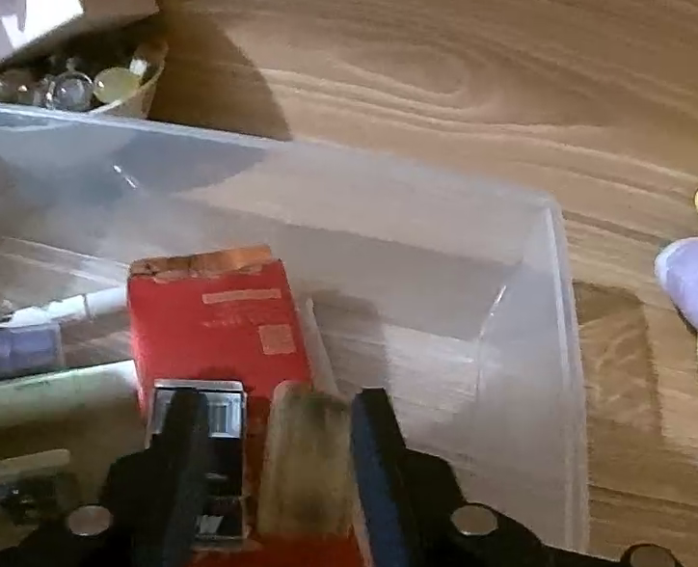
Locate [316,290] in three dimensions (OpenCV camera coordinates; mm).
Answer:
(-13, 3, 237)

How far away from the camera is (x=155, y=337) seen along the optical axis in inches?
7.15

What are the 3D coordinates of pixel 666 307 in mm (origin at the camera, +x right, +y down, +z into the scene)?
(160, 13, 269)

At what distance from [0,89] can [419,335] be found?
0.717 ft

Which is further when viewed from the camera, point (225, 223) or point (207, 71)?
point (207, 71)

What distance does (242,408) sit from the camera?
16.6 centimetres

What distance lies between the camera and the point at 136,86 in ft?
0.825

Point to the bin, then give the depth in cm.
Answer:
(557, 298), 16.0 cm

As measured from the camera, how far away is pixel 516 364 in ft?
0.618

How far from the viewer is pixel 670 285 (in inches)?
8.41

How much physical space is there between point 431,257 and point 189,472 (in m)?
0.139

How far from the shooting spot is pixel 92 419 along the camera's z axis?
18.6 cm

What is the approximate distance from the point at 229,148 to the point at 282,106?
4.95 inches

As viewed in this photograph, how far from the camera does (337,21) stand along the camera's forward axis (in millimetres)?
270

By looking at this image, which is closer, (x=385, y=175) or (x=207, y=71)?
(x=385, y=175)

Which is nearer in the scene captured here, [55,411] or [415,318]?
[55,411]

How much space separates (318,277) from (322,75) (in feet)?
0.397

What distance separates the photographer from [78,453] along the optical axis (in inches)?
6.98
